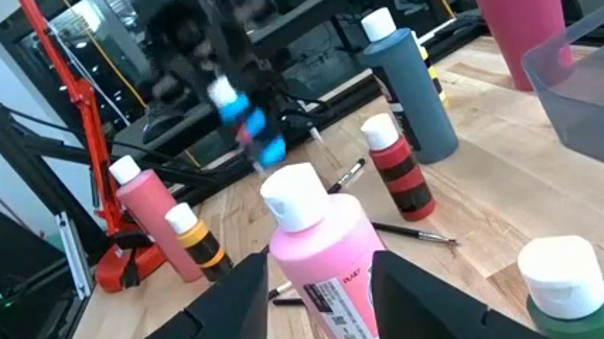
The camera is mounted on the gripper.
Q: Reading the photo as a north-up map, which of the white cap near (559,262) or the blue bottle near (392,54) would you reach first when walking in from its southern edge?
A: The white cap.
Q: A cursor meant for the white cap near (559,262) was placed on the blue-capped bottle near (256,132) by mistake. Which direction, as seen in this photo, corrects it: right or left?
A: Right.
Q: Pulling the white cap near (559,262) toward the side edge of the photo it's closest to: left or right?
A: Right.
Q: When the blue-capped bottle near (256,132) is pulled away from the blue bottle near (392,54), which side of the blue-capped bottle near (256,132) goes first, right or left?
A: Left.
